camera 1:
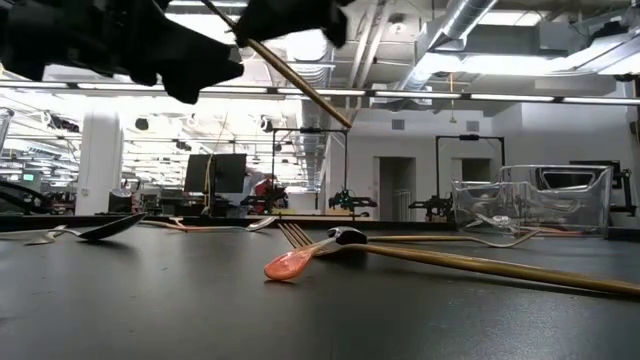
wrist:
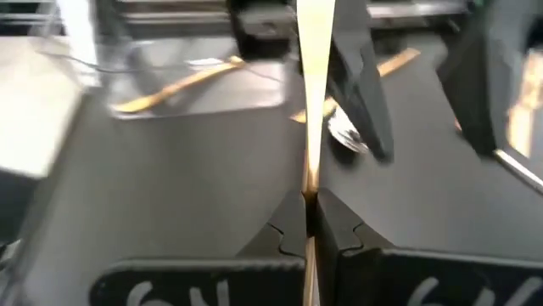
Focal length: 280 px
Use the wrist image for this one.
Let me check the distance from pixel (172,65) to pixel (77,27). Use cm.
The distance is about 12.3 cm.
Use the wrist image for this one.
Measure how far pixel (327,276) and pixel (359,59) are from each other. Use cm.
About 9.2 cm apart.
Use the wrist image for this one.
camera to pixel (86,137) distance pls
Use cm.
Close to 31.7 cm.
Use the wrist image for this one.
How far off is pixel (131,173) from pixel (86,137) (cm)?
About 8.1 cm apart.
